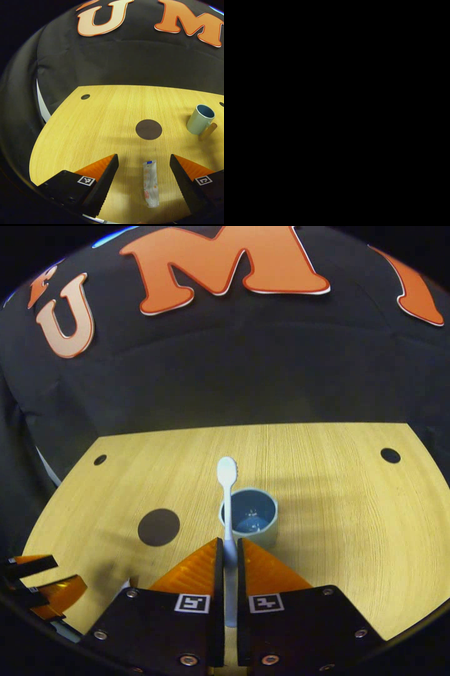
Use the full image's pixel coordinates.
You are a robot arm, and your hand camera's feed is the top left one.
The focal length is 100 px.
> What's the distance from my viewpoint to the cup located at [200, 119]?
1: 32.4cm
2: 19.4cm
2
> Which is closer: the dark round coaster located at [148, 129], the spot at pixel [120, 103]?
1: the dark round coaster located at [148, 129]
2: the spot at pixel [120, 103]
1
> ok so the spot at pixel [78, 74] and the spot at pixel [189, 116], which one is further away from the camera in this shot
1: the spot at pixel [189, 116]
2: the spot at pixel [78, 74]
2
> The spot at pixel [168, 180] is how far from the camera?
1: 15.3cm
2: 6.0cm
3: 24.5cm
4: 9.6cm
1
> Depth of the spot at pixel [163, 121] from the viewer?
1: 3.5cm
2: 29.6cm
3: 14.5cm
4: 7.1cm
2
> depth of the spot at pixel [217, 86]
1: 31.9cm
2: 21.1cm
1
